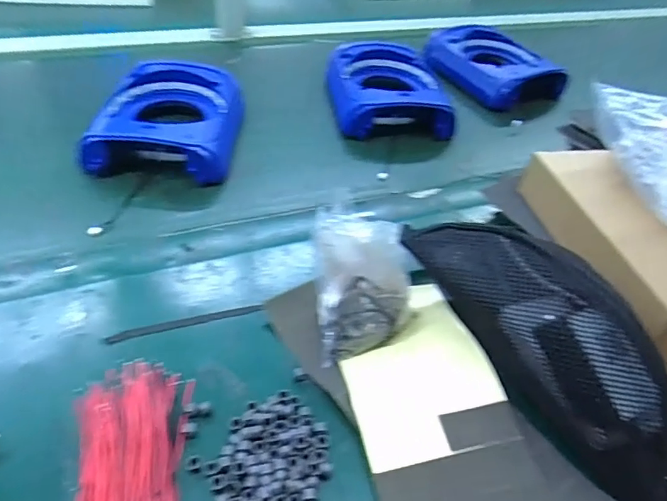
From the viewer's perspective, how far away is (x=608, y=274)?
441 mm

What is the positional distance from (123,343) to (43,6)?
0.799 meters

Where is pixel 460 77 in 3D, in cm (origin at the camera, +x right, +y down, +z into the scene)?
(20.8, -28.3, 81.3)

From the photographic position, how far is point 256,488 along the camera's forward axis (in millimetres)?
347

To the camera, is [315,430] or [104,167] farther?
[104,167]

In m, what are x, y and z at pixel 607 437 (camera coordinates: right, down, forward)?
(0.207, 0.141, 0.376)

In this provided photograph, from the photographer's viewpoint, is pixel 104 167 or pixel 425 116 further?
pixel 425 116

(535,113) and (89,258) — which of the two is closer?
(89,258)

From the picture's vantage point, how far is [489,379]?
410 millimetres

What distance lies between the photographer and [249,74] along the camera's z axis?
834 millimetres

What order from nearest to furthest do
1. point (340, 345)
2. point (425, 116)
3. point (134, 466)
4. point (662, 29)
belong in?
point (134, 466) < point (340, 345) < point (425, 116) < point (662, 29)

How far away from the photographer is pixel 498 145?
0.736 meters

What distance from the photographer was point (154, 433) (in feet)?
1.181

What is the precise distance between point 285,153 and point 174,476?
43.4cm

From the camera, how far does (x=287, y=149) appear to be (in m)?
0.680

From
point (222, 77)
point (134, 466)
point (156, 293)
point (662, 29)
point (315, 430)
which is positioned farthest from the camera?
point (662, 29)

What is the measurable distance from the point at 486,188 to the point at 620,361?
27.7 centimetres

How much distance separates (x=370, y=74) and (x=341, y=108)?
0.309ft

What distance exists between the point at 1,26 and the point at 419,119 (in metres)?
0.765

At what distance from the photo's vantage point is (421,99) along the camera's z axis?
2.284 ft

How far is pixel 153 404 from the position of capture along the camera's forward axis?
0.379 m

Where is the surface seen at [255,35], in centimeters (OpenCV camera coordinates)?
(-14.1, -38.9, 90.1)

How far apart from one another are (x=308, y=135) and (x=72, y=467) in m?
0.503
